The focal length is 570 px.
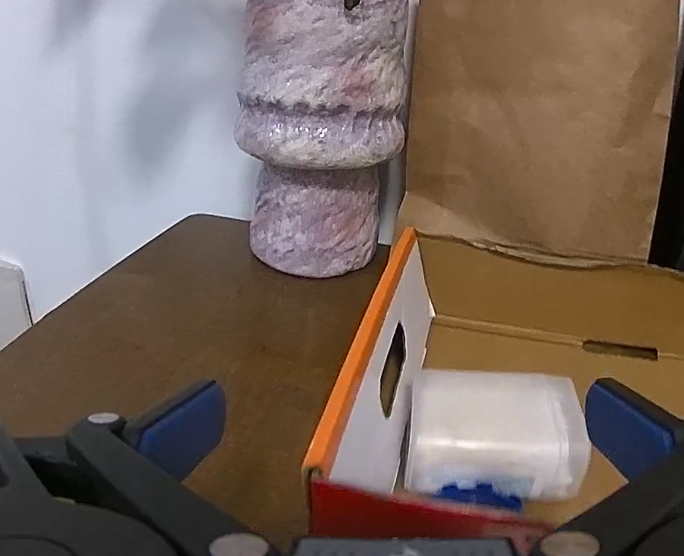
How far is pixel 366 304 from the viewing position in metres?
0.420

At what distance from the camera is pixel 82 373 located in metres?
0.325

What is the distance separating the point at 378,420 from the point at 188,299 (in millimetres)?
216

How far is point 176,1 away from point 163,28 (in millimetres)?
32

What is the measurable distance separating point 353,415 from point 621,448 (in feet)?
0.396

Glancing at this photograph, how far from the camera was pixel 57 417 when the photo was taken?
288 mm

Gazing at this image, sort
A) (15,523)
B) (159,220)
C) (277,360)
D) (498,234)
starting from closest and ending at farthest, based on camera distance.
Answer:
(15,523)
(277,360)
(498,234)
(159,220)

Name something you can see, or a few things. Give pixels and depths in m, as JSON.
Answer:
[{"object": "brown paper bag", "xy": [539, 103], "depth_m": 0.382}, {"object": "open cardboard box", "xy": [379, 344], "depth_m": 0.266}, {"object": "white plastic container", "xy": [490, 438], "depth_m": 0.241}]

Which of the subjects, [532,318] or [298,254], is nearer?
[532,318]

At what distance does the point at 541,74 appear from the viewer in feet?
1.233

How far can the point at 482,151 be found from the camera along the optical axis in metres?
0.413

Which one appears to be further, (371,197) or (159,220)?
(159,220)

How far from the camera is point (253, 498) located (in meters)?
0.254

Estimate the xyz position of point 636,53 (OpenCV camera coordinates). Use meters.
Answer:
(0.211, -0.163, 0.347)

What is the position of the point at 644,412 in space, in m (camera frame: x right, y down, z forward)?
(0.062, 0.029, 0.104)

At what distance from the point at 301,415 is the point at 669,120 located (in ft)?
1.084

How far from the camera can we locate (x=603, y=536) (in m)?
0.061

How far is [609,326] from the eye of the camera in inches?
14.37
